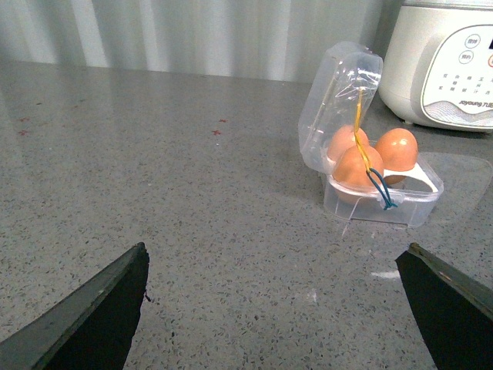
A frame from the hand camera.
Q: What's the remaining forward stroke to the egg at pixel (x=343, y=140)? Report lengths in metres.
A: 0.191 metres
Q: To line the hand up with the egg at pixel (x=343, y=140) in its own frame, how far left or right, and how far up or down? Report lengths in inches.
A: right by 3.2 inches, down by 1.3 inches
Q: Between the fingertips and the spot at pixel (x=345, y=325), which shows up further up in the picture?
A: the fingertips
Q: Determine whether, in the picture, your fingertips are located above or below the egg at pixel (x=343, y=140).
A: below
